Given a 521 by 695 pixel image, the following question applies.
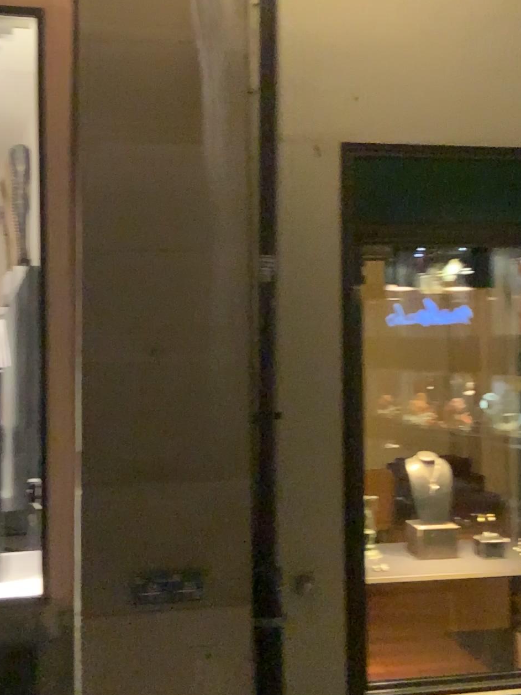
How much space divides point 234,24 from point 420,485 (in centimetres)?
238

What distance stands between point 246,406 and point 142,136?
119 cm

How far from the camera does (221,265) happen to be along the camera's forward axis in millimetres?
3665

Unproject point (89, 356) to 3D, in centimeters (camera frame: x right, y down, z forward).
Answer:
(-68, 3, 354)

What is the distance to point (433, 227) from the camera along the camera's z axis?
3978mm

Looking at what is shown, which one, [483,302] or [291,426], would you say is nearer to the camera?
[291,426]

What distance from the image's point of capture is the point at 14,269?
3.99 m

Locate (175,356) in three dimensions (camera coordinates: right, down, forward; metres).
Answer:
(-0.34, 0.04, 3.61)

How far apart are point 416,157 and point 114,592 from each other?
7.45ft

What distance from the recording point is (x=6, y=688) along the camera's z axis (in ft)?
12.1

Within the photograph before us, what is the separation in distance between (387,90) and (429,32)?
339 mm

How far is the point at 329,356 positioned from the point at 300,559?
2.92 ft

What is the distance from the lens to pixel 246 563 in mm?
3649

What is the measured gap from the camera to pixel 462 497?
4722 millimetres

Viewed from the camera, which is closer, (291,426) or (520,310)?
(291,426)

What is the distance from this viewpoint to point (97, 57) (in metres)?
3.59

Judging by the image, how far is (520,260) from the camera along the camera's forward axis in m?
4.14

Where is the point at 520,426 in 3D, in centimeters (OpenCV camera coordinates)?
(142, 43, 480)

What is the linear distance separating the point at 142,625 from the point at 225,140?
79.0 inches

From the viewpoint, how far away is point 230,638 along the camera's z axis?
3.61 meters
